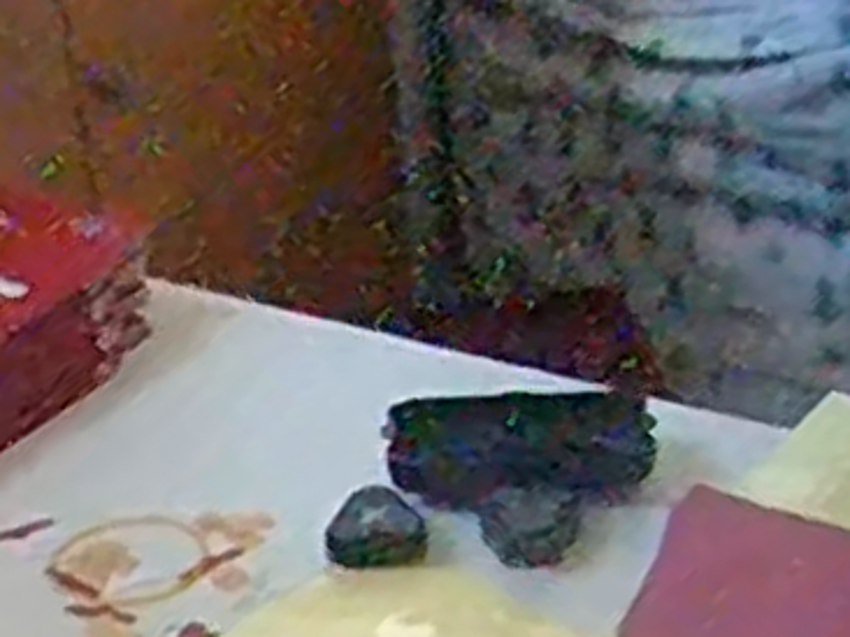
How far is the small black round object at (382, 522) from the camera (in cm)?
63.8
